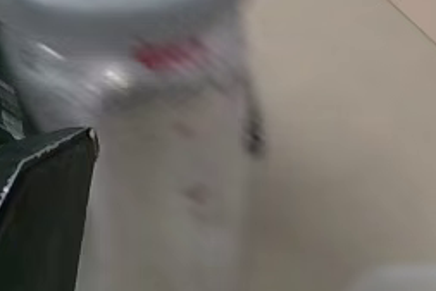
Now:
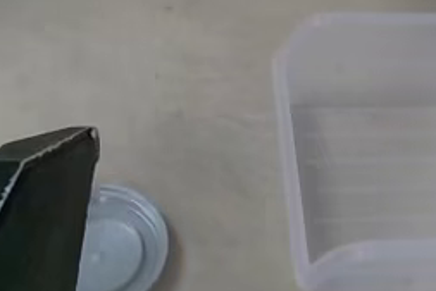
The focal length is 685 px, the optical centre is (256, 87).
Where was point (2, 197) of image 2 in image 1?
on the gripper
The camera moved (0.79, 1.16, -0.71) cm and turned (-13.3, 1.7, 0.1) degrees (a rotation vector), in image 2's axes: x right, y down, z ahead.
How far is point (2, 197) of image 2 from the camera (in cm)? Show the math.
In image 1: it moves with the camera, so can't triangulate
Estimated depth ≈ 6.9 cm
